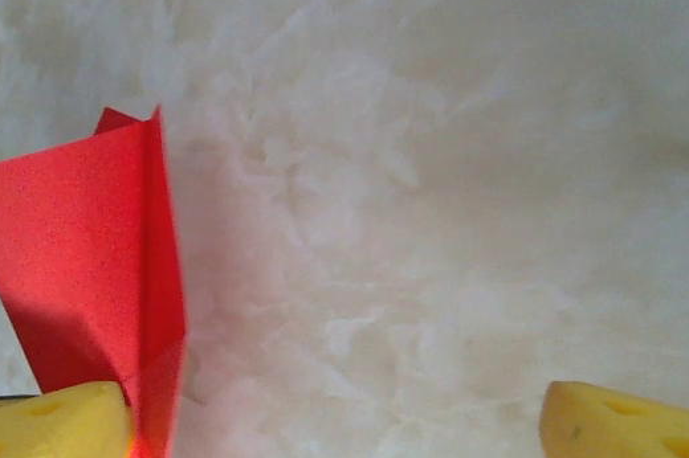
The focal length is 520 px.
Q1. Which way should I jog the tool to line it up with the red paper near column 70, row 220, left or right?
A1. left

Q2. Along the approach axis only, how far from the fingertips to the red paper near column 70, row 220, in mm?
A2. 101 mm

